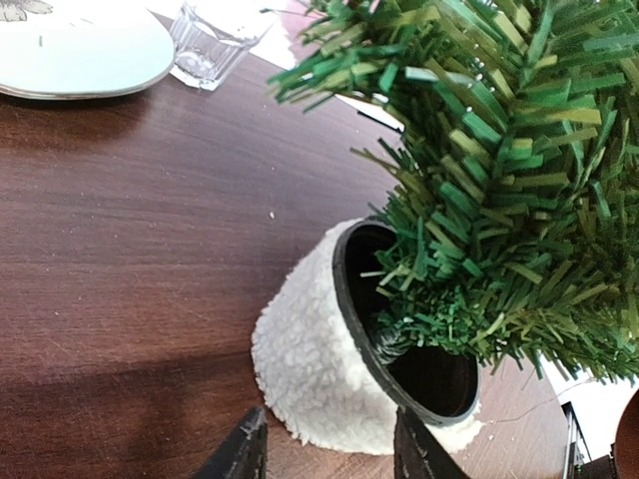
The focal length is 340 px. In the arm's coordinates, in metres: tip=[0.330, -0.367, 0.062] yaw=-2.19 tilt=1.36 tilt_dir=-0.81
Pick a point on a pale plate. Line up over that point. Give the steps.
Pale plate: pixel (65, 49)
Where the gripper would land: (249, 450)
Gap right in the image ≈ -0.203 m
Gap up in the image ≈ 0.160 m
Image right, in the arm's axes = (cos(yaw), sin(yaw)) = (cos(-2.19), sin(-2.19)) = (-0.580, -0.814)
Image up, in the arm's axes = (-sin(yaw), cos(yaw)) = (0.814, -0.580)
Move = gap right × image right + gap up × image up = -0.203 × (-0.580, -0.814) + 0.160 × (0.814, -0.580) = (0.248, 0.072) m
Goal = tip + move = (0.330, -0.367) + (0.248, 0.072) = (0.578, -0.295) m
Length of the move = √(0.248² + 0.072²) = 0.258 m
Lined up already (within 0.02 m)? 0.258 ≥ 0.02, so no
